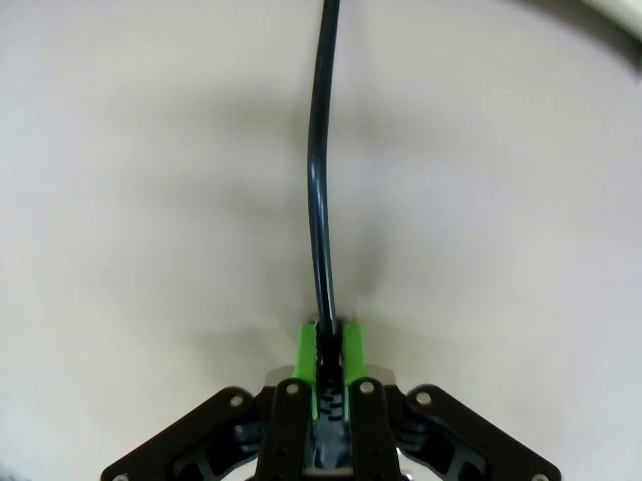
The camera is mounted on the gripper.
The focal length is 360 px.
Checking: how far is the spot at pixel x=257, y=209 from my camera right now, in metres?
0.14 metres

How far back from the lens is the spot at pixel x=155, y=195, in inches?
6 inches

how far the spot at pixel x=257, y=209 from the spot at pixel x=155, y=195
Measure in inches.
2 inches

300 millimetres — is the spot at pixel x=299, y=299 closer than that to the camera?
yes

